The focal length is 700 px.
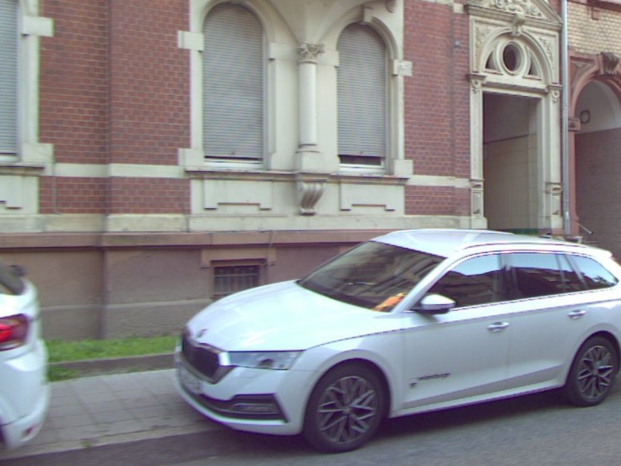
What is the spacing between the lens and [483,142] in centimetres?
1471

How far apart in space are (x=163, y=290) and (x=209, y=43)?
3.37 metres

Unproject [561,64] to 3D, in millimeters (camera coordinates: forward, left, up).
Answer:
(13023, -4776, 3080)

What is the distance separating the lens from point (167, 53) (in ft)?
31.0

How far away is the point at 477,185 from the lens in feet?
40.2

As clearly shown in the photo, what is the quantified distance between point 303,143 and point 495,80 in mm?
4442

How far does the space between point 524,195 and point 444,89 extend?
3.18m

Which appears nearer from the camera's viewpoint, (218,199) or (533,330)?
(533,330)

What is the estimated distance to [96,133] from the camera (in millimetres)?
9266

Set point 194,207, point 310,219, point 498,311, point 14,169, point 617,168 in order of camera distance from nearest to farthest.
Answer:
1. point 498,311
2. point 14,169
3. point 194,207
4. point 310,219
5. point 617,168

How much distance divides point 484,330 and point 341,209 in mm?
5178

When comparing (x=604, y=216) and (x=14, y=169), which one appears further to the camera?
(x=604, y=216)

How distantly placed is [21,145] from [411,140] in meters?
5.75

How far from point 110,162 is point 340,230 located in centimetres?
344

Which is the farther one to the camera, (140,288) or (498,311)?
(140,288)

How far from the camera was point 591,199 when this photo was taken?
49.5ft

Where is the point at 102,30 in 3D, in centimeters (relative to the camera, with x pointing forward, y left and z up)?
(927, 270, 255)

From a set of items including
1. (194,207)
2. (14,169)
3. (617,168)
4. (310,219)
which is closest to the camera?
(14,169)

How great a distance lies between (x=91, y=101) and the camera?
30.4ft

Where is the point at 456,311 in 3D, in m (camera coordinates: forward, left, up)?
(5.53, -1.17, -0.60)

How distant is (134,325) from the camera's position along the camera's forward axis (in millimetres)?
9204

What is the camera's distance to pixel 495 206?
568 inches

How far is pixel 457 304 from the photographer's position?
5.58 meters
